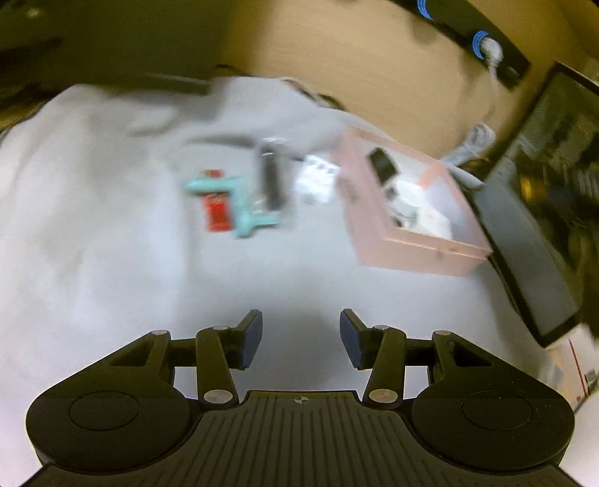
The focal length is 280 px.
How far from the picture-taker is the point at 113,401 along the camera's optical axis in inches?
1.95

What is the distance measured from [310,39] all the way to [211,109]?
0.652ft

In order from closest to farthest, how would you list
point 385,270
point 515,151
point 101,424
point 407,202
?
point 101,424 → point 385,270 → point 407,202 → point 515,151

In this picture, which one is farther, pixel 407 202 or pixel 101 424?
pixel 407 202

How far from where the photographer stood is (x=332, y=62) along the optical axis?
38.3 cm

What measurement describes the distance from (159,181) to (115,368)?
0.804 ft

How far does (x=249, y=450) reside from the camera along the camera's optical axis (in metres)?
0.044

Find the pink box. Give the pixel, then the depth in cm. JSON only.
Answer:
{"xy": [419, 251], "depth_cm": 29.4}

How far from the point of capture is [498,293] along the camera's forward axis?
387 millimetres

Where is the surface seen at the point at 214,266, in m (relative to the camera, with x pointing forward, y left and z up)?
(0.238, 0.077, -0.014)

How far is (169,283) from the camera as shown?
0.208 meters

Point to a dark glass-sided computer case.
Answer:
[539, 210]

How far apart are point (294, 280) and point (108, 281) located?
16.9 cm

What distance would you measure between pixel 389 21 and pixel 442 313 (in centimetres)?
45.0

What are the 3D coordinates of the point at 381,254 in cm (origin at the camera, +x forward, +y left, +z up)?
(29.2, -8.4, -0.5)

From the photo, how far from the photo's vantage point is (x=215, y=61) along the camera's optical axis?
0.249 metres

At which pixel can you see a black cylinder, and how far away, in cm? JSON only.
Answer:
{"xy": [382, 165], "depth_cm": 35.4}

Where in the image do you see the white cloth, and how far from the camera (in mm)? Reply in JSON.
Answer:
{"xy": [112, 244], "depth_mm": 205}

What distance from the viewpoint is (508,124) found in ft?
1.499

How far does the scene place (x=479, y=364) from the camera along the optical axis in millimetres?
71

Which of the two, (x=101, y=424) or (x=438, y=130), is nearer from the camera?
(x=101, y=424)
